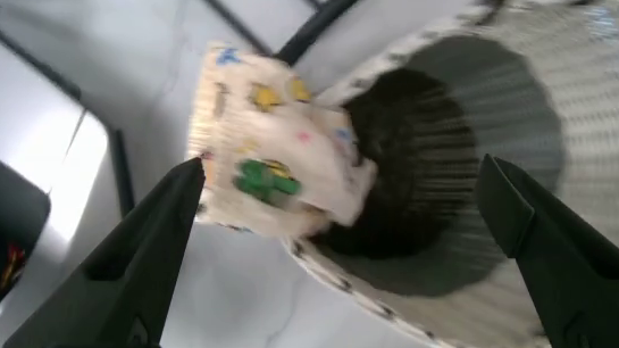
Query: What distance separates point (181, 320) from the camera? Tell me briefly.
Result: Around 649 millimetres.
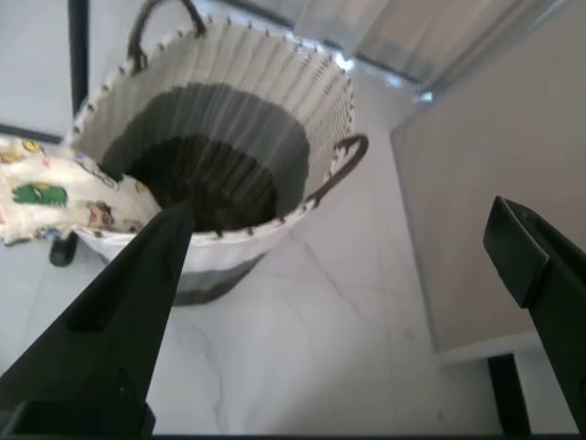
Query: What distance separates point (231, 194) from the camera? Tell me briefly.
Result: Around 966 millimetres.
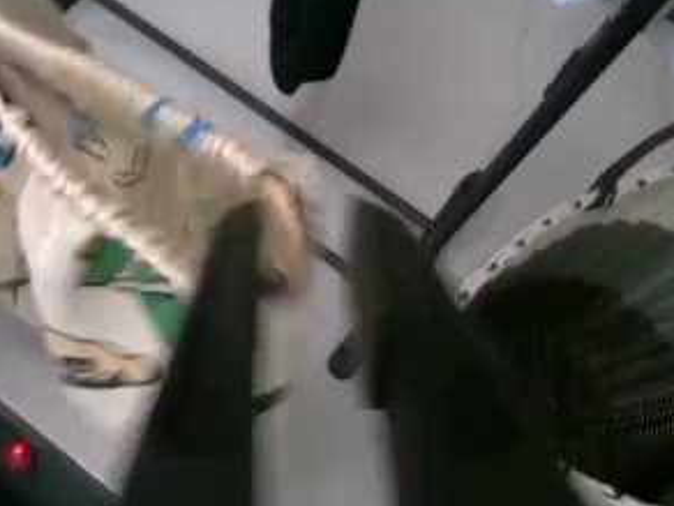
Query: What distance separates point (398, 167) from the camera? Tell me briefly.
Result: Around 1212 millimetres.
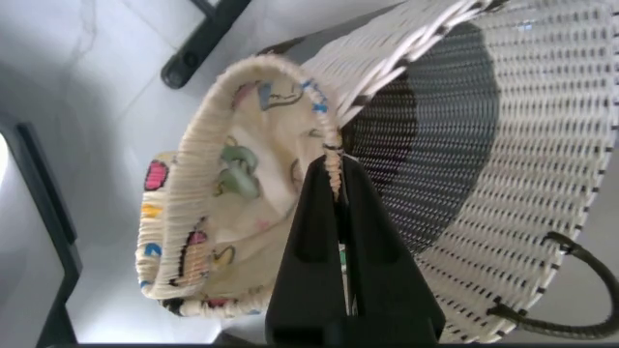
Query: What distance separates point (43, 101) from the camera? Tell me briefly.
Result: Around 429 millimetres.
